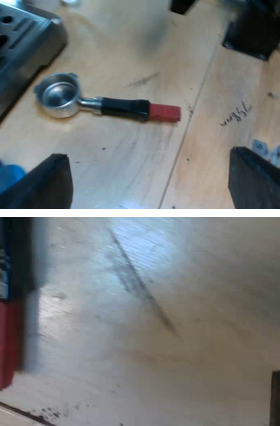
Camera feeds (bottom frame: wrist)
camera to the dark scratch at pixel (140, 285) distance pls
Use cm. 26.3 cm
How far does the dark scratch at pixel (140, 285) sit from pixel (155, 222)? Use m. 0.034 m
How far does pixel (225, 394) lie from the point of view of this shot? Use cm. 26.8 cm
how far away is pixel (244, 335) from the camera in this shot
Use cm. 26.1 cm
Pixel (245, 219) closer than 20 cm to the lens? No
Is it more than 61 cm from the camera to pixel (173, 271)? No
